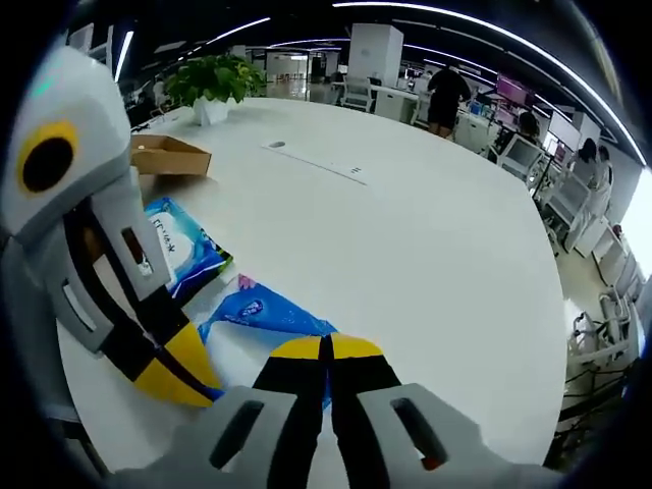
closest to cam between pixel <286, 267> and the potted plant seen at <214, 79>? Pixel <286, 267>.
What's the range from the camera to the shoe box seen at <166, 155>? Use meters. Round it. About 0.24m from the camera.
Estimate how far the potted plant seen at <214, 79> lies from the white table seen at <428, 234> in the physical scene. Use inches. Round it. It comes to 31in.
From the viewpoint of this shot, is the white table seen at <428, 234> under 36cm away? Yep.
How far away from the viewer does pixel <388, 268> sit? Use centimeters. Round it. Looks like 23cm.
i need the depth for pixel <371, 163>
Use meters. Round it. Maybe 0.42m.
